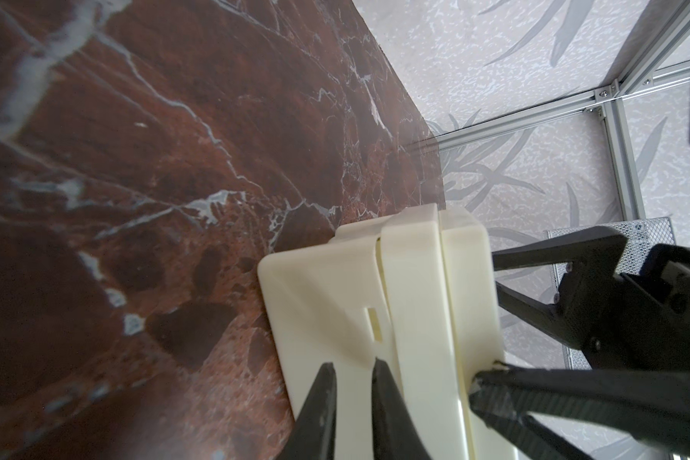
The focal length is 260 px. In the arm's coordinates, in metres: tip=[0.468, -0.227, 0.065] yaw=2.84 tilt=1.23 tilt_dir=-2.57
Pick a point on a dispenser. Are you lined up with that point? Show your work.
Dispenser: pixel (338, 310)
Going straight down, the gripper lands at: (256, 365)
Offset right in the picture: about 0.002 m
Offset up in the picture: about 0.021 m
Picture right, in the arm's axes = (cos(yaw), sin(yaw)) = (cos(2.84), sin(2.84)) = (-0.955, 0.297)
Picture up, in the arm's axes = (-sin(yaw), cos(yaw)) = (-0.297, -0.955)
Move = offset right * picture right + offset up * picture up = 0.002 * (-0.955, 0.297) + 0.021 * (-0.297, -0.955) = (-0.008, -0.019) m
Target = tip + move = (0.468, -0.227) + (-0.008, -0.019) = (0.460, -0.246) m
Distance to move = sqrt((-0.008)^2 + (-0.019)^2) = 0.021 m
Lined up (within 0.02 m)? 0.021 >= 0.02, so no
